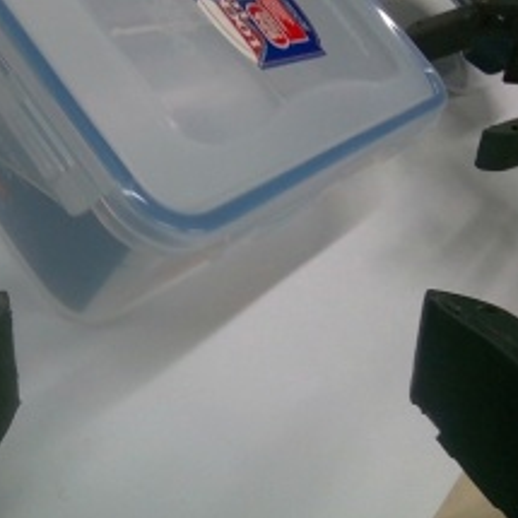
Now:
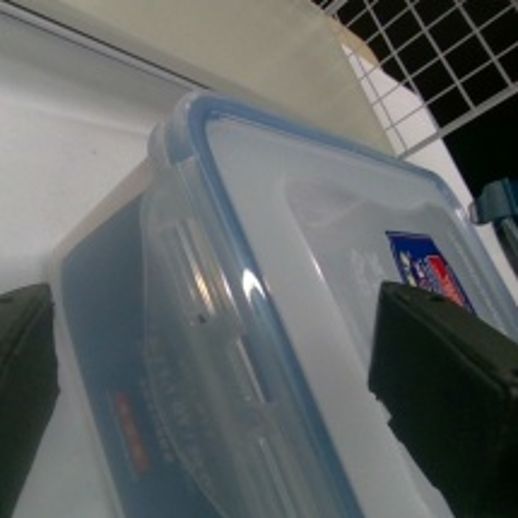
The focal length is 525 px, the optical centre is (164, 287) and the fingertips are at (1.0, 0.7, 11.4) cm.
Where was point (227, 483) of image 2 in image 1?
[27, 158]
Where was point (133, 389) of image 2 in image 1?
out of view
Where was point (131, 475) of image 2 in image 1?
[0, 205]
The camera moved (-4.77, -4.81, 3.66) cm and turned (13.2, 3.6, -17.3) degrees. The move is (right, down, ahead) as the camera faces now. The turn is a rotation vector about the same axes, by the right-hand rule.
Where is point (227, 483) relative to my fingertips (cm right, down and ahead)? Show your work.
Match in image 1: (27, 158)
Lens distortion: small
Corrected for the turn = (27, 158) rotated by (-13.2, -3.6, 17.3) degrees = (23, 240)
Shift in y = 240 - 483 = -243 px
Pixels from centre = 240 - 287 = -47 px
Depth = (focal length · move down - pixels from centre · move ahead) / shift = (525 · (-4.81) - (-47) · 3.66) / (-243) = (-2525.25 - (-172.02)) / (-243) = -2353.23 / (-243) = 9.7 cm
Right of the camera = (x - centre x) · depth / focal length = (227 - 164) · 9.7 / 525 = 1.2 cm
Down from the camera = (y - centre y) · depth / focal length = (483 - 287) · 9.7 / 525 = 3.6 cm
From the fingertips = (right, down, depth) - fingertips = (1.2, 3.6, 9.7) - (1.0, 0.7, 11.4) = (0.2, 2.9, -1.7) cm
Would closing now pinch that exact spot? no
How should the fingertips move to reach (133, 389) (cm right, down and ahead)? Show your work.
Match in image 1: out of view, so can't triangulate
Estimated depth ≈ 12.0 cm
Right of the camera = (x - centre x) · depth / focal length = (133 - 164) · 12.0 / 525 = -0.7 cm
Down from the camera = (y - centre y) · depth / focal length = (389 - 287) · 12.0 / 525 = 2.3 cm
From the fingertips = (right, down, depth) - fingertips = (-0.7, 2.3, 12.0) - (1.0, 0.7, 11.4) = (-1.7, 1.6, 0.6) cm
Would closing now pinch that exact spot? maybe
